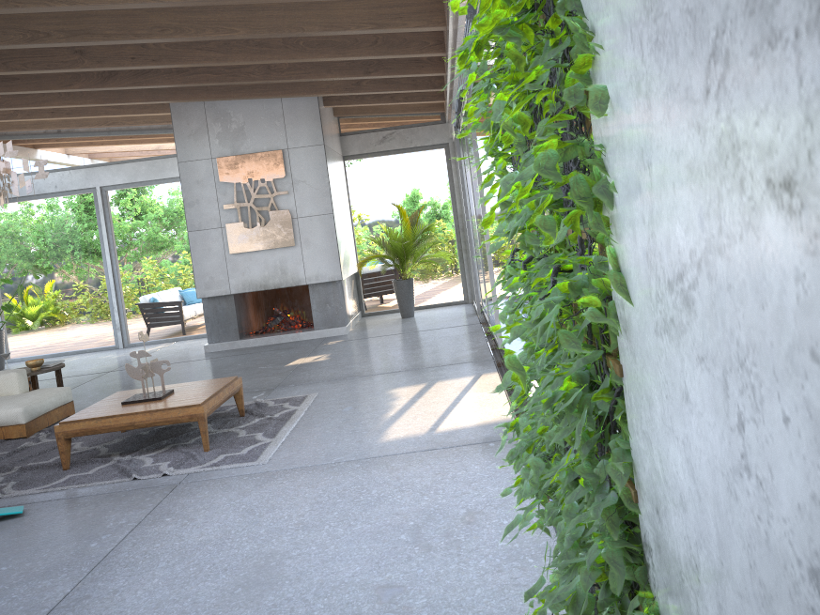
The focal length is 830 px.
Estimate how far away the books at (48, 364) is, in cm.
865.6
